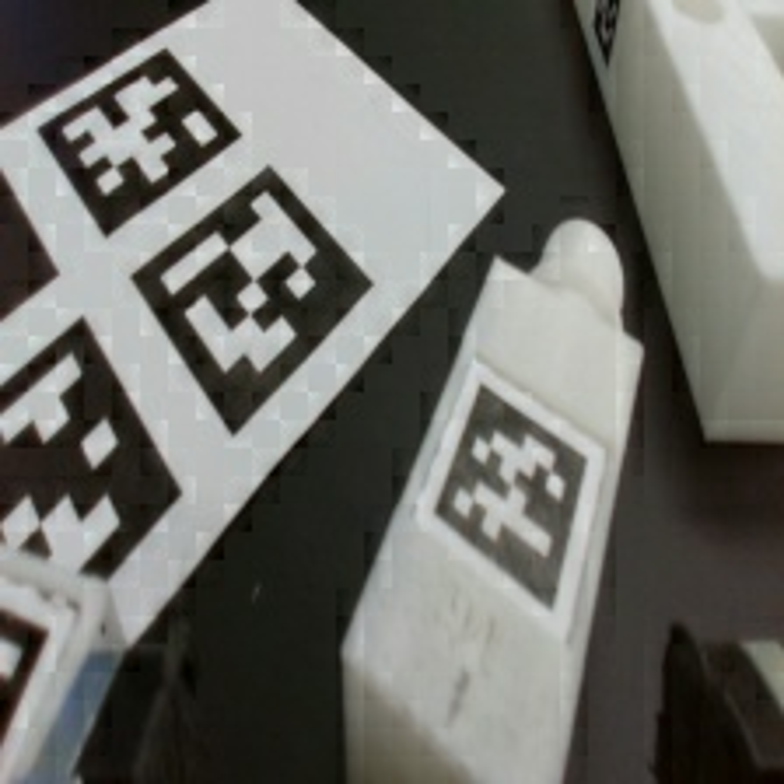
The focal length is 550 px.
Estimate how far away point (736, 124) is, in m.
0.143
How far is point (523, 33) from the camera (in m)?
0.229
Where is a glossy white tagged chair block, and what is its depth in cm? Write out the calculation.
Location: (463, 649)
Edges: (408, 491), (608, 528)
Span in pixels = sqrt((608 - 408)^2 + (528 - 491)^2) = 203 px
Physical span: about 3.2 cm
Distance = focal length * physical span / span in pixels = 550 * 3.2 / 203 = 8.7 cm
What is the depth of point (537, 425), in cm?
9.8
